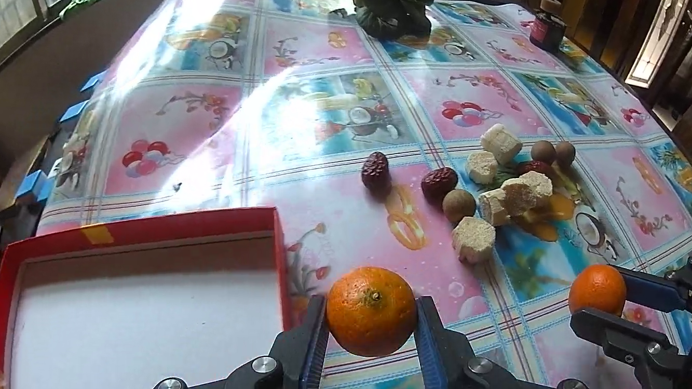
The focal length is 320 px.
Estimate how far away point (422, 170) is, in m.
0.238
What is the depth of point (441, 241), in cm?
20.4
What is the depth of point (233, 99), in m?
0.282
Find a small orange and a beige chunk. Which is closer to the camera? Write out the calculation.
Small orange: pixel (372, 309), depth: about 10.6 cm
Beige chunk: pixel (473, 236), depth: about 18.6 cm
Depths: 10.6 < 18.6
Closer: small orange
